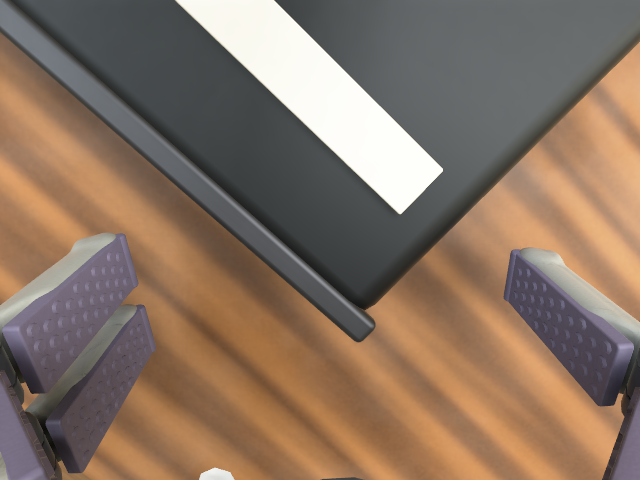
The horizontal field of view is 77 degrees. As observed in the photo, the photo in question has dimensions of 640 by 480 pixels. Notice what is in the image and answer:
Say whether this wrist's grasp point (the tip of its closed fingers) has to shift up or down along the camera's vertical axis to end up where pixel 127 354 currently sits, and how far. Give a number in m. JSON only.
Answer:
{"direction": "down", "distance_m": 0.020}

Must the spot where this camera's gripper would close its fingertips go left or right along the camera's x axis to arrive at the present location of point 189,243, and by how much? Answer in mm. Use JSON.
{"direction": "left", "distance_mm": 51}

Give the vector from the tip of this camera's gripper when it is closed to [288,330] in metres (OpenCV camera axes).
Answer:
(-0.014, 0.022, 0.028)

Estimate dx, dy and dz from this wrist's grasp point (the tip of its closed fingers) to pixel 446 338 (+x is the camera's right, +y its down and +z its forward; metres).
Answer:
(0.050, 0.025, 0.029)

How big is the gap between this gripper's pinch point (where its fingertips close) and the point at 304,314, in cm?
3.2

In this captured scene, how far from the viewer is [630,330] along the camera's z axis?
0.089 m

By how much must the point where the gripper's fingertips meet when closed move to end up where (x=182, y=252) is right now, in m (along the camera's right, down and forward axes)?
(-0.054, -0.010, 0.022)

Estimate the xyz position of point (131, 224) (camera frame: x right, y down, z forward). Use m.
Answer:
(-0.072, -0.006, 0.151)

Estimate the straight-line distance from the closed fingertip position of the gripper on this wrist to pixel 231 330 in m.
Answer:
0.052

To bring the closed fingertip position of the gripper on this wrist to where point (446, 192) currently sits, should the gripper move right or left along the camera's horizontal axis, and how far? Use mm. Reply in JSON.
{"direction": "right", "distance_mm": 30}

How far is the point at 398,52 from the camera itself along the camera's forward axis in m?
0.093

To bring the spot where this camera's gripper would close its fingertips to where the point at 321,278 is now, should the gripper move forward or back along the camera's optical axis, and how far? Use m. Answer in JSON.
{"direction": "back", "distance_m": 0.028}

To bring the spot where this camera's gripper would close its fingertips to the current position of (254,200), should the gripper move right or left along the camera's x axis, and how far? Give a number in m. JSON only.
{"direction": "left", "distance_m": 0.018}

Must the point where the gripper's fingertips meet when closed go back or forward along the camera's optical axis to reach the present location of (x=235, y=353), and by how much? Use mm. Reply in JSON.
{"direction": "forward", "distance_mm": 30}

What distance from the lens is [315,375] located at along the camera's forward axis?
0.165 meters

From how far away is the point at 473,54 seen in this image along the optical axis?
0.093m

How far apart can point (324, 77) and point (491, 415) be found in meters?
0.153

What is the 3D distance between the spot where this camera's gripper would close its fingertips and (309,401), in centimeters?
6.4

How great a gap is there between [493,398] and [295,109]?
14.5 centimetres

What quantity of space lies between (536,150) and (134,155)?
5.80 inches
